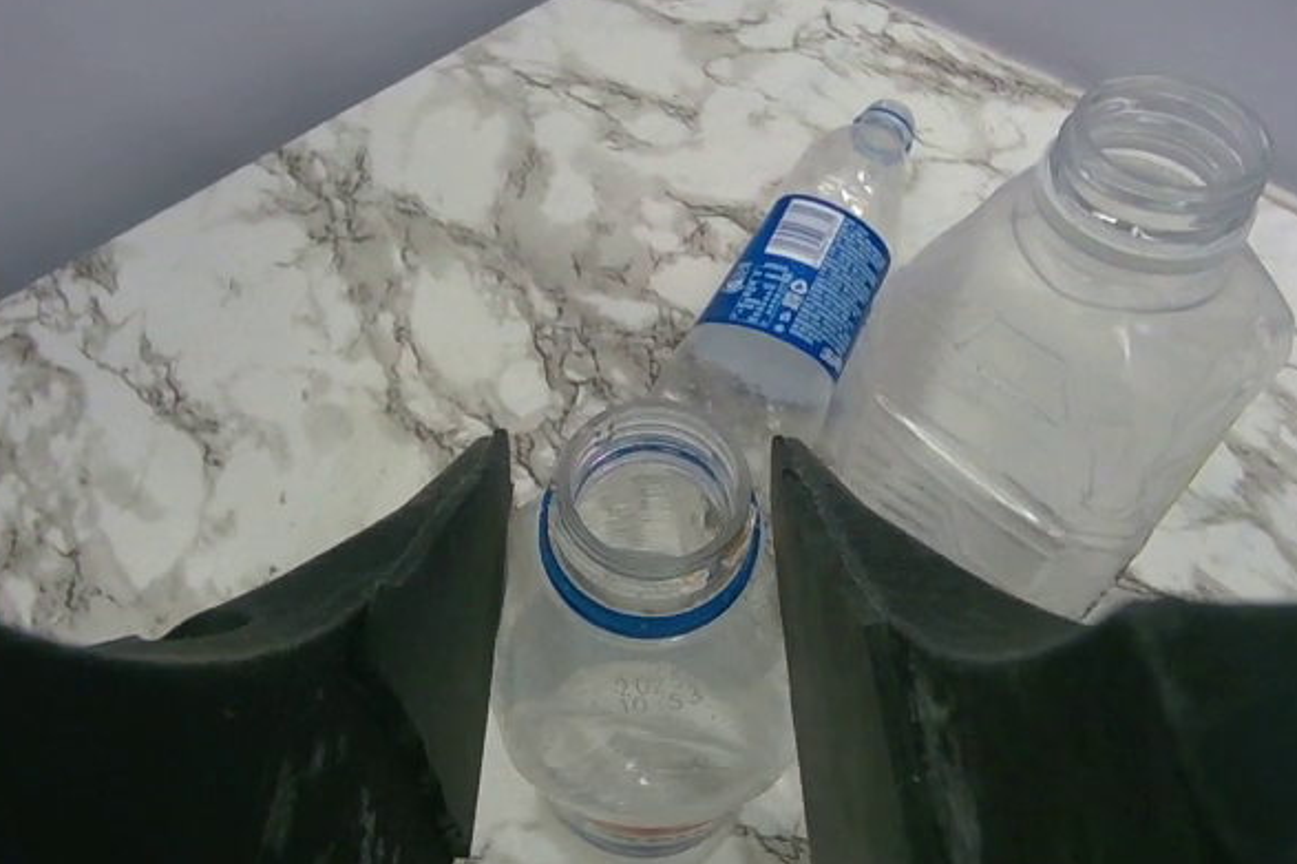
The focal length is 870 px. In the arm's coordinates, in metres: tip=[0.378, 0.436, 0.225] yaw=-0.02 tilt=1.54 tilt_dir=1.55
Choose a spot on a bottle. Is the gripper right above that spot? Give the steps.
Bottle: at (1057, 363)
Going straight down, the gripper lands at: (698, 760)
Gap right in the image ≈ 0.082 m
Gap up in the image ≈ 0.031 m
Image right, in the arm's axes = (cos(yaw), sin(yaw)) = (cos(-0.02), sin(-0.02)) = (1.000, -0.020)
Image up, in the arm's axes = (-sin(yaw), cos(yaw)) = (0.020, 1.000)
Move = gap right × image right + gap up × image up = 0.082 × (1.000, -0.020) + 0.031 × (0.020, 1.000) = (0.083, 0.029) m
Goal = tip + move = (0.378, 0.436) + (0.083, 0.029) = (0.461, 0.465) m
Length of the move = √(0.083² + 0.029²) = 0.088 m
Lined up (within 0.02 m)? 0.088 ≥ 0.02, so no
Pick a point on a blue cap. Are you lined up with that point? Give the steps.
Blue cap: at (889, 111)
Going straight down, the gripper lands at: (698, 760)
Gap right in the image ≈ 0.104 m
Gap up in the image ≈ 0.287 m
Image right, in the arm's axes = (cos(yaw), sin(yaw)) = (cos(-0.02), sin(-0.02)) = (1.000, -0.020)
Image up, in the arm's axes = (-sin(yaw), cos(yaw)) = (0.020, 1.000)
Move = gap right × image right + gap up × image up = 0.104 × (1.000, -0.020) + 0.287 × (0.020, 1.000) = (0.110, 0.285) m
Goal = tip + move = (0.378, 0.436) + (0.110, 0.285) = (0.488, 0.721) m
Length of the move = √(0.110² + 0.285²) = 0.305 m
Lined up (within 0.02 m)? 0.305 ≥ 0.02, so no
